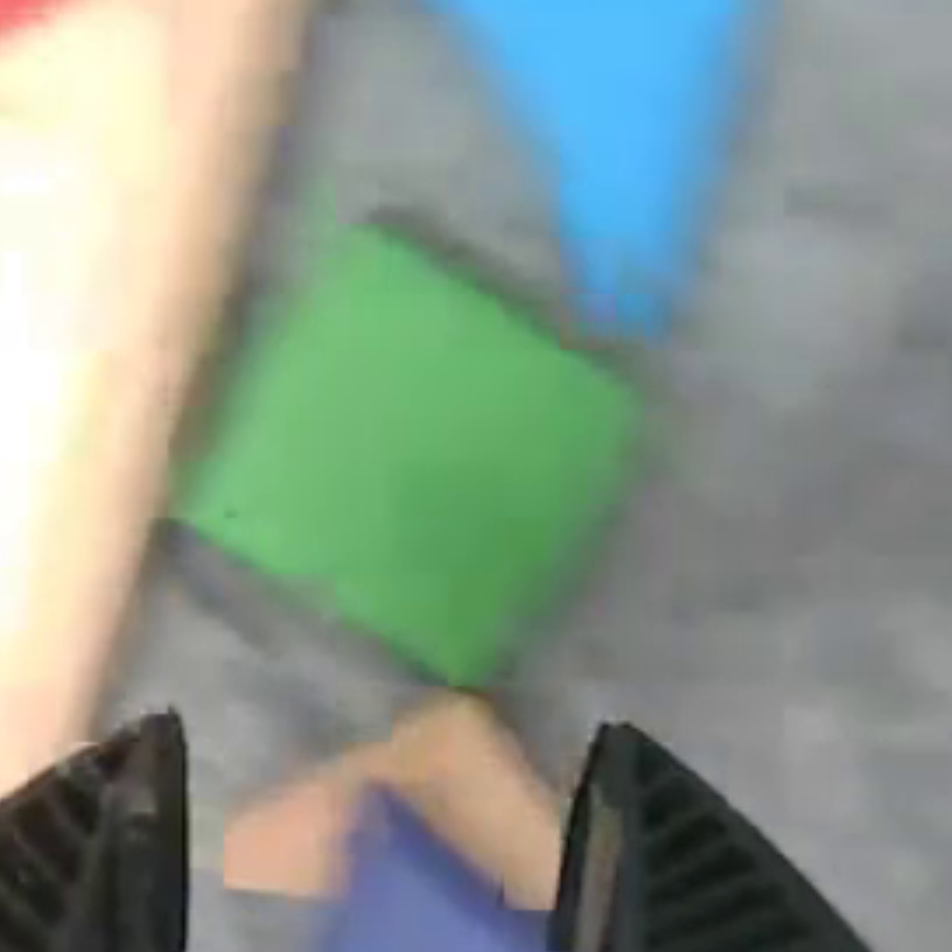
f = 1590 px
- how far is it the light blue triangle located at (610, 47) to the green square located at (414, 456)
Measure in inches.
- I'd say 1.7 inches.
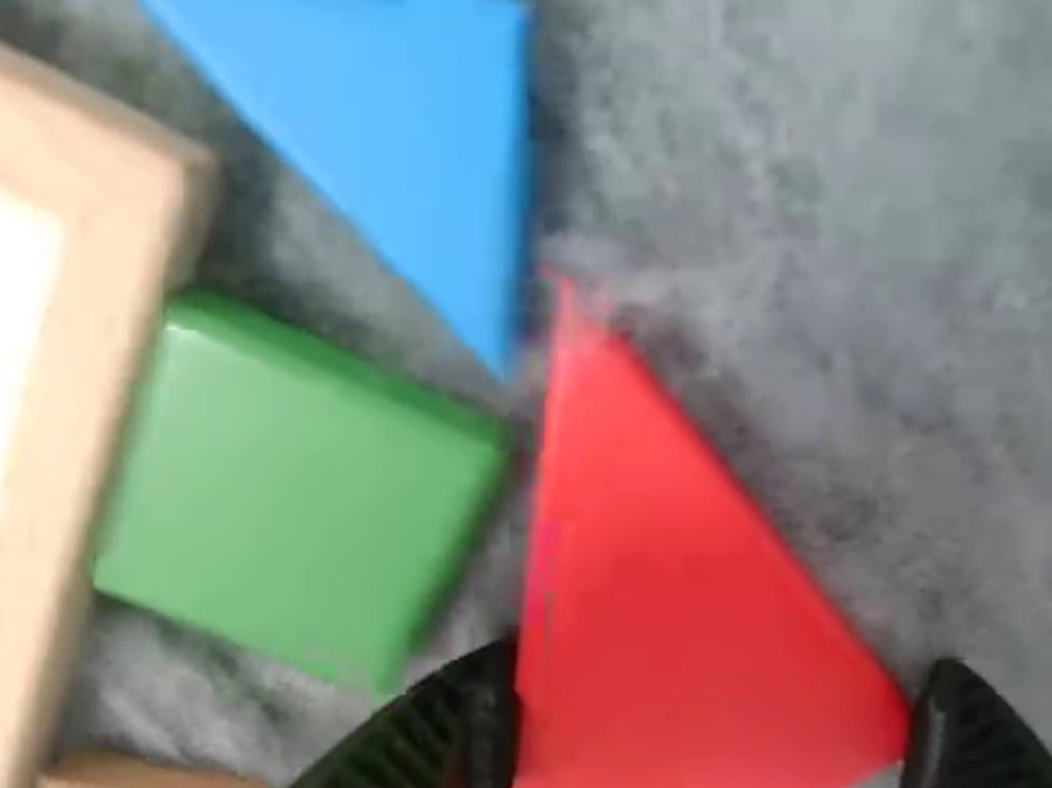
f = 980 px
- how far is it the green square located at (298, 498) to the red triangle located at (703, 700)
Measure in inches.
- I'd say 2.0 inches.
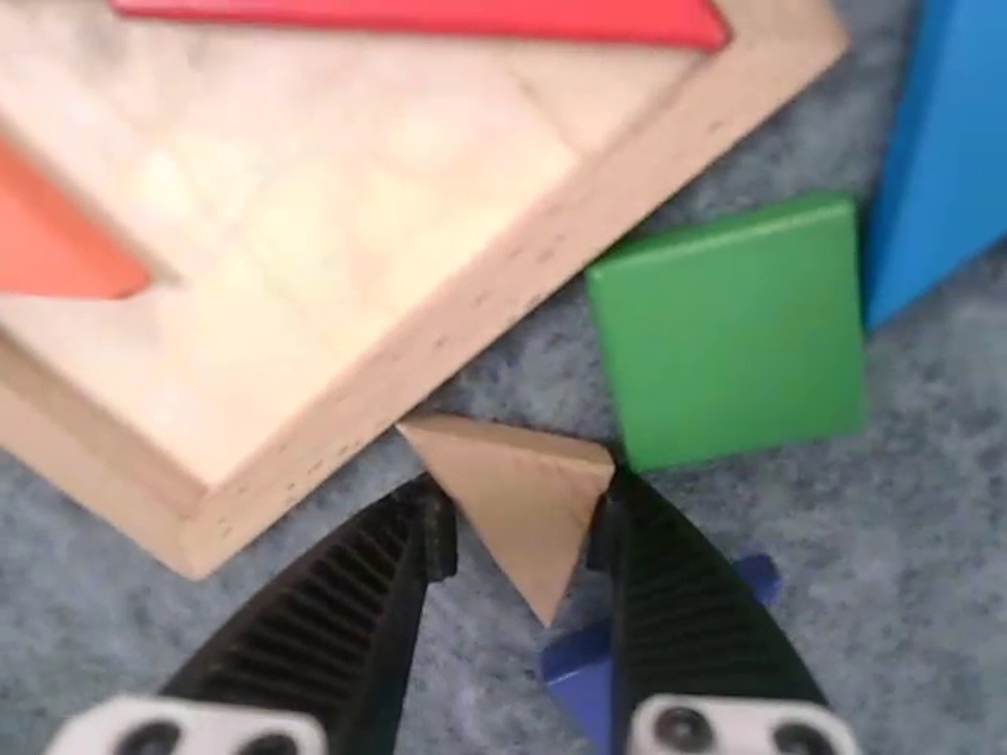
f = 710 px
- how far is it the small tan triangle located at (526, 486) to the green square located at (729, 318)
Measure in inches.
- I'd say 1.6 inches.
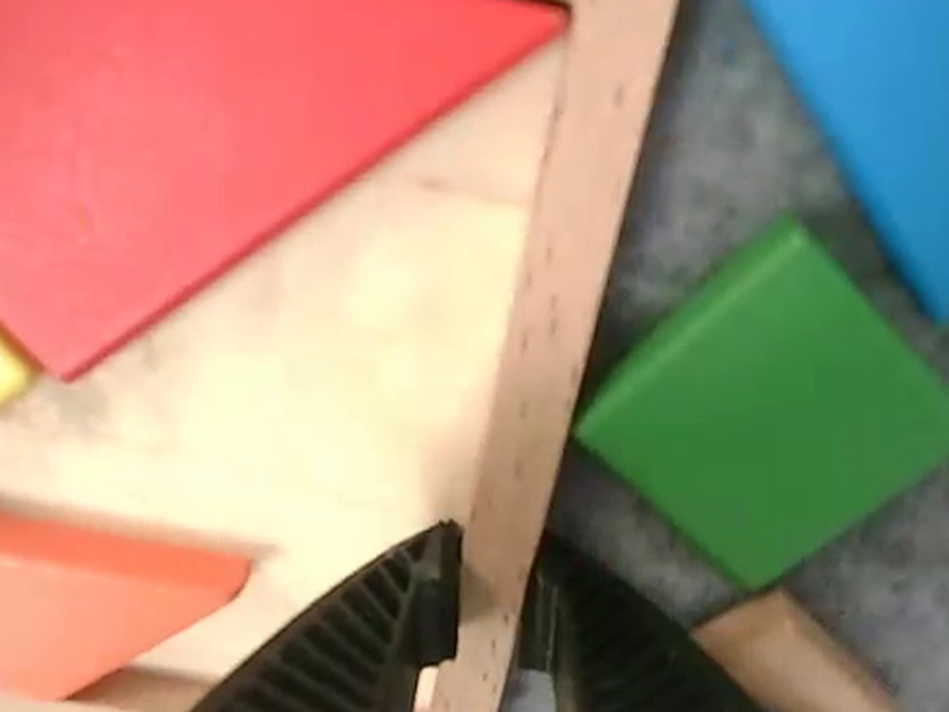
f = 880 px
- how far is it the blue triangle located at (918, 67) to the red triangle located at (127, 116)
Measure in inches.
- I'd say 3.1 inches.
